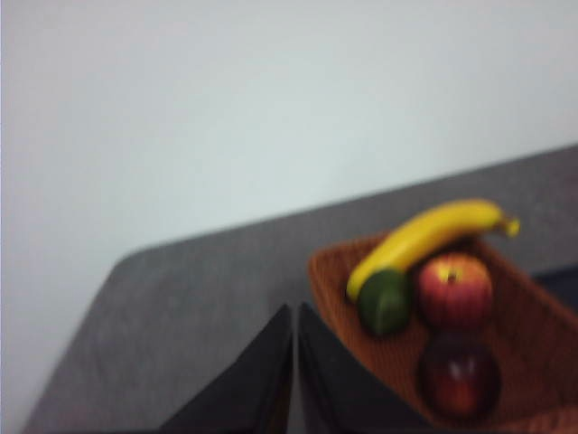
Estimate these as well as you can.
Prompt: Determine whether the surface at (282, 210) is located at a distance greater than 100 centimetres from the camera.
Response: No.

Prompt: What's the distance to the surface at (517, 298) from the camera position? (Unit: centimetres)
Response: Around 38 centimetres.

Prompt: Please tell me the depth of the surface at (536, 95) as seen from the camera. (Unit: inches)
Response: Around 31 inches.

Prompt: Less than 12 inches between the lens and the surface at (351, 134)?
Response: No.

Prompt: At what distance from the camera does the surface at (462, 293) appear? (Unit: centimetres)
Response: Around 37 centimetres.

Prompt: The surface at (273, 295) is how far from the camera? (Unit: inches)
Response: Around 22 inches.

